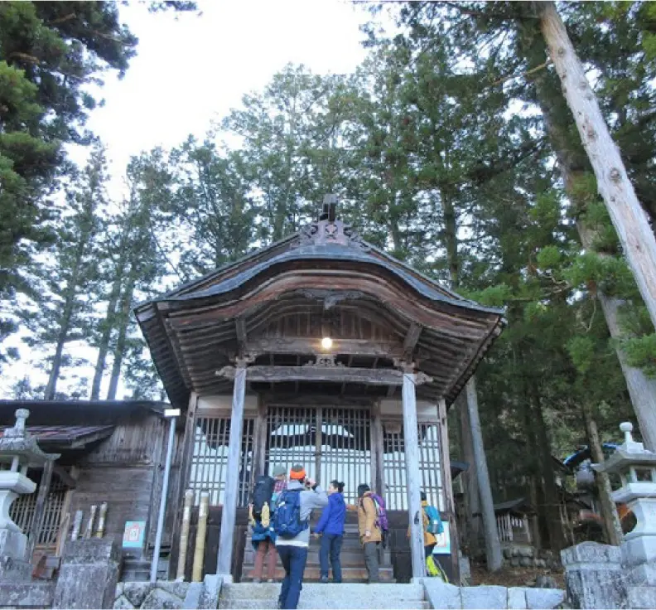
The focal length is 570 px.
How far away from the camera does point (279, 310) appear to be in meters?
9.21

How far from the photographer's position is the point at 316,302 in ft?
30.3

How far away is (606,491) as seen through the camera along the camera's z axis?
49.8 ft

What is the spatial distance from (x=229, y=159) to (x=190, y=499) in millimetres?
14829

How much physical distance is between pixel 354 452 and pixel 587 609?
515 cm

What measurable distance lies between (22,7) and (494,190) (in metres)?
12.1

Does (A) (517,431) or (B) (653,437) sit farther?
(A) (517,431)

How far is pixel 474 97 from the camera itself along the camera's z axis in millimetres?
13703

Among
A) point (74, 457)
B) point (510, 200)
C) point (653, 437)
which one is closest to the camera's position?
point (653, 437)

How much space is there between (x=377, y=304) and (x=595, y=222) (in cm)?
478

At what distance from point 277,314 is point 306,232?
75.5 inches

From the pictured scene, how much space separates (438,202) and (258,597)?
15032 mm

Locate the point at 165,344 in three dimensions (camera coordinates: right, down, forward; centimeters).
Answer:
(-274, 66, 965)

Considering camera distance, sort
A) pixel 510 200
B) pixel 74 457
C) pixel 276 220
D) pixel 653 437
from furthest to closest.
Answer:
pixel 276 220, pixel 510 200, pixel 74 457, pixel 653 437

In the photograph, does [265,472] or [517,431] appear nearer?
[265,472]

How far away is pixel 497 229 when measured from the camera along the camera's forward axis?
57.9 feet

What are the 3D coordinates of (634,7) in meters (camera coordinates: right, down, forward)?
(6.21, -6.05, 11.62)

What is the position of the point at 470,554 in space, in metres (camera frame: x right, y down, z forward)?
(3.97, 6.93, 15.90)

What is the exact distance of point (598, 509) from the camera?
23953 mm

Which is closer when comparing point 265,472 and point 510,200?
point 265,472

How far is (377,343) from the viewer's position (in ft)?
30.4

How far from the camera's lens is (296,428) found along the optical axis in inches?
400

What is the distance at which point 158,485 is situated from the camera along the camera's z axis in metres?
12.9
